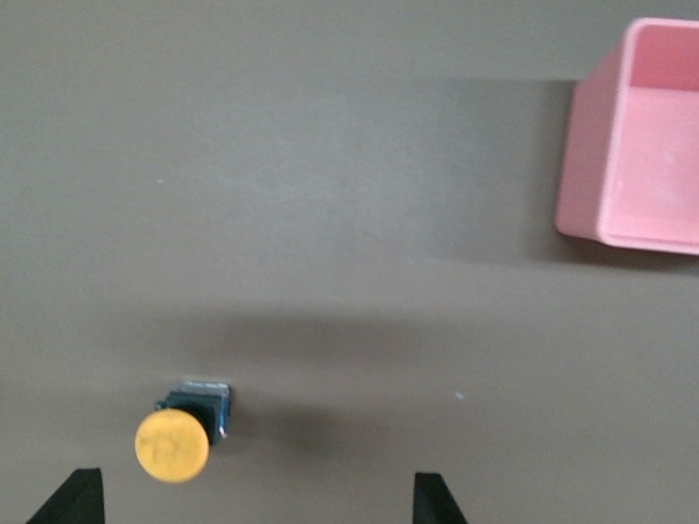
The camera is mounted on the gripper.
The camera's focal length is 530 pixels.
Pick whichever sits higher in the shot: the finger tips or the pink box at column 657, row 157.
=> the pink box at column 657, row 157
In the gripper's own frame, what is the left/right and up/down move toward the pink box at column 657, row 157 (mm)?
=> 232 millimeters right / 124 millimeters up
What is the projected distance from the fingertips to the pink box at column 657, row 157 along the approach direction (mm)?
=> 170 millimeters
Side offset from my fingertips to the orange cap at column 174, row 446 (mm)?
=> 53 millimeters left
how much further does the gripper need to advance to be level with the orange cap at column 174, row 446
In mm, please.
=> 107 millimeters
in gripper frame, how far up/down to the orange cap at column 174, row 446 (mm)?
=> 32 millimeters down
